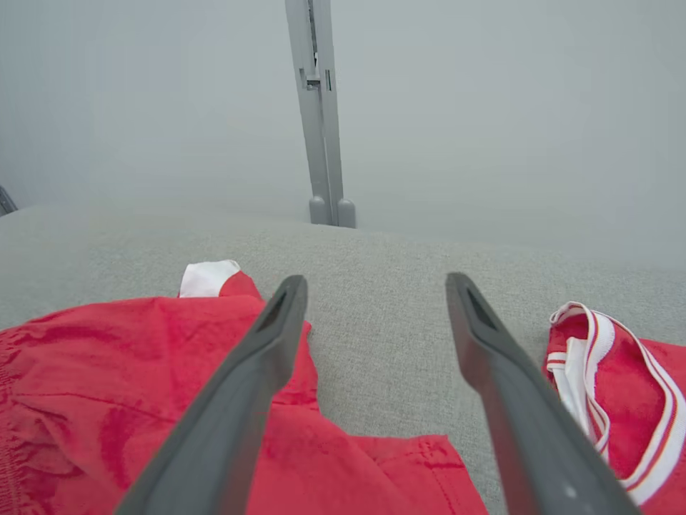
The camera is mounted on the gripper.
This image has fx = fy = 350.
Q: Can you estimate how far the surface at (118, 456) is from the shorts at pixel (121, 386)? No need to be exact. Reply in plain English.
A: The surface at (118, 456) lies at a distance from the shorts at pixel (121, 386) of about 0.04 metres.
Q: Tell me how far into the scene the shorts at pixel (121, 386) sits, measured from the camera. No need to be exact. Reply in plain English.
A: The shorts at pixel (121, 386) is at a depth of 0.24 metres.
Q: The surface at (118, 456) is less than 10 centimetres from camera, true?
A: No
